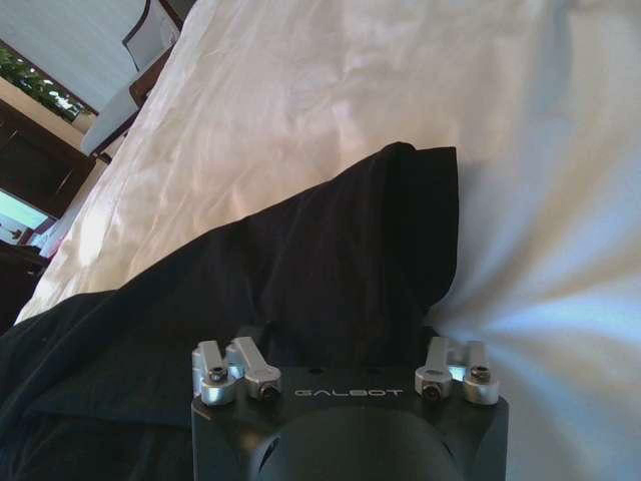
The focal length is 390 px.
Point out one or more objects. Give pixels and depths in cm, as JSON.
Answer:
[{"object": "black clothes", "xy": [301, 260], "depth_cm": 22.5}]

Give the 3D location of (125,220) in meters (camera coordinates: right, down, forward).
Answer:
(-0.264, -0.031, 0.542)

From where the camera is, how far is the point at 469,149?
8.90 inches

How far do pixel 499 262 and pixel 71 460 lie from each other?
0.312 m

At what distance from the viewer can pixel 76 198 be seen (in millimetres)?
4289

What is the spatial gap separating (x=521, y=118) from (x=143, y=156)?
0.563 metres

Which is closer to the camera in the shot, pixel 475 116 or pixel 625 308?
pixel 625 308

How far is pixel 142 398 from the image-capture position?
0.873ft

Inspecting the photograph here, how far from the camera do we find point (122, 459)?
26.2 centimetres

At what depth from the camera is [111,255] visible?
511 mm

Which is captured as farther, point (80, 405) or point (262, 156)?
point (262, 156)

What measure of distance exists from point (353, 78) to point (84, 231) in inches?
21.94

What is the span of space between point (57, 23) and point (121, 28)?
56.5 cm

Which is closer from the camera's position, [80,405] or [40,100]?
[80,405]

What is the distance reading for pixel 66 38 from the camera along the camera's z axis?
3531 millimetres

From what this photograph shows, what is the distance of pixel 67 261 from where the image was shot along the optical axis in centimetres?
66.1

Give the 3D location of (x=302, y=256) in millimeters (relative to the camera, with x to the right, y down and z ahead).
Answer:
(-8, 7, 226)

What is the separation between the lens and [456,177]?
20.8cm
